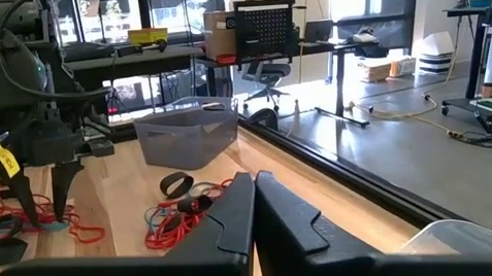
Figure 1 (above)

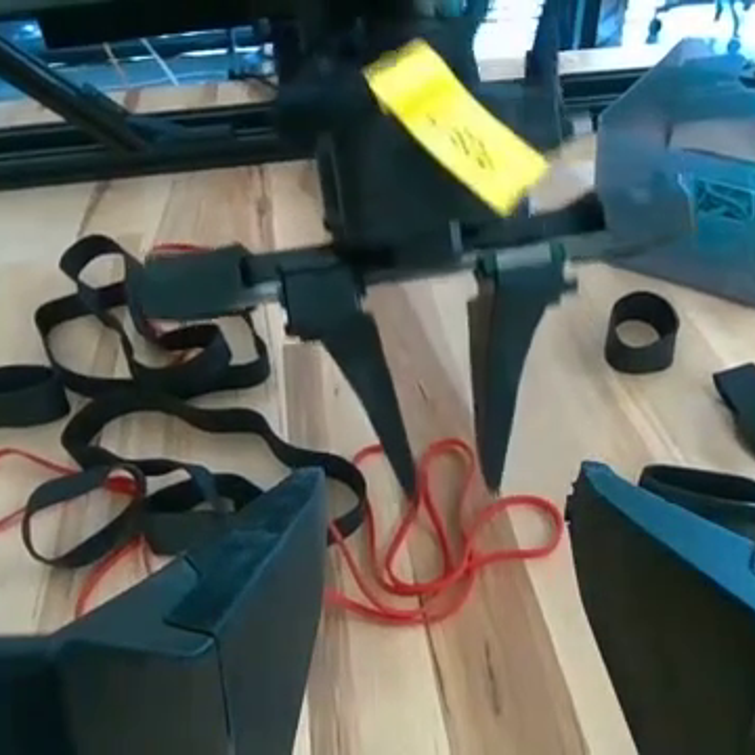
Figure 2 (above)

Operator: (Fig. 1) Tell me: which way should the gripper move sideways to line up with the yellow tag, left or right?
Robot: left
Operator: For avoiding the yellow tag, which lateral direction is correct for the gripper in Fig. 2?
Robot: left
